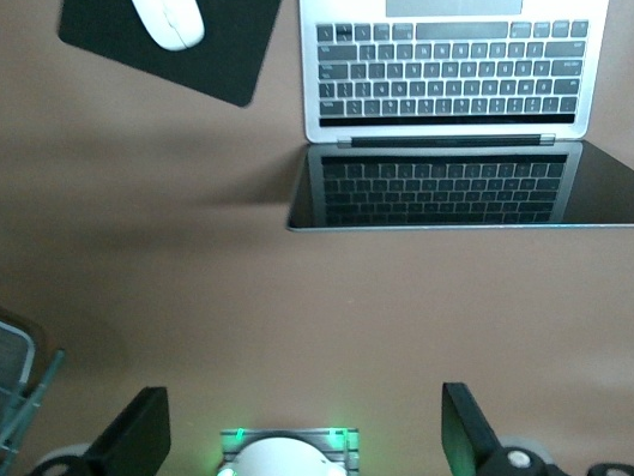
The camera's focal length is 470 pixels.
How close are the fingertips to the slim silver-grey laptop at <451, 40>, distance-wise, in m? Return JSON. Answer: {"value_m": 0.406}
